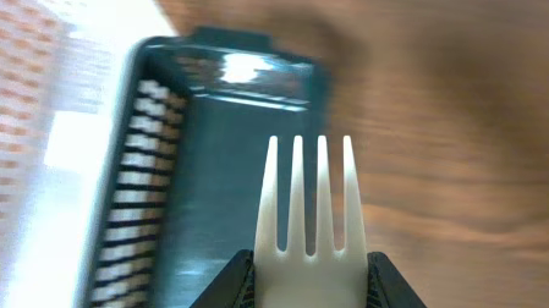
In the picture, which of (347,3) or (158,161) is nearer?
(158,161)

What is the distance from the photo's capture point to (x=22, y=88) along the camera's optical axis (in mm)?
316

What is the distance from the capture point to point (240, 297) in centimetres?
8.0

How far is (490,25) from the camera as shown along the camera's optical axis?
314 millimetres

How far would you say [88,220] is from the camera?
0.242 m

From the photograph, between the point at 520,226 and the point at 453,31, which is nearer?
the point at 520,226

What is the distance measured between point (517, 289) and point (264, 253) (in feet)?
0.928

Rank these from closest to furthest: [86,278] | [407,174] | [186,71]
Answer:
[86,278] → [186,71] → [407,174]

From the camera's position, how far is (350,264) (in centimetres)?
9.0

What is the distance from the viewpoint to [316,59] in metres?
0.330

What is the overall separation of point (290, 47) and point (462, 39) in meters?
0.145

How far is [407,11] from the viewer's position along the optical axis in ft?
1.063

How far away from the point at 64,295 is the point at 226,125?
0.612 feet

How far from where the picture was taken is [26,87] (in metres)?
0.319

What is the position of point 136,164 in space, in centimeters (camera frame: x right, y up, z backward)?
(-9.1, -0.6, -27.3)

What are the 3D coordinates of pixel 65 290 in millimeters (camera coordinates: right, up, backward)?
(-165, -108, -334)

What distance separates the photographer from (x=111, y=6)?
0.307 meters

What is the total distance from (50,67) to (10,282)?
17.8cm

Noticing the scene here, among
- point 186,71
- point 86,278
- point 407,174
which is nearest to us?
point 86,278

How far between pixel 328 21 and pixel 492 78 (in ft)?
0.474

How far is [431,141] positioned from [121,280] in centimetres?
24.9

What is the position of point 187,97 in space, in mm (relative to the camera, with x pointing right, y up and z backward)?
(-69, 46, -325)

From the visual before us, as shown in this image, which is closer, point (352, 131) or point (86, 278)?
point (86, 278)
